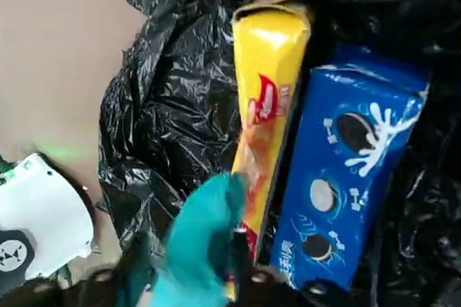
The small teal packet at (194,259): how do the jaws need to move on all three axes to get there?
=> Right: 0.2 cm, then down: 0.2 cm, then back: 0.7 cm
